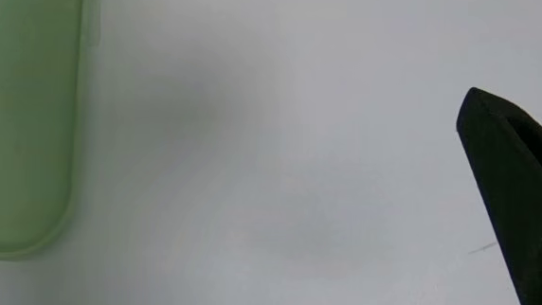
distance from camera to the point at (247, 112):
12.1 inches
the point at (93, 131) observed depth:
11.8 inches
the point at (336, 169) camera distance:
12.2 inches
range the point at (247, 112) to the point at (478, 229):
4.9 inches
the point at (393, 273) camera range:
12.1 inches
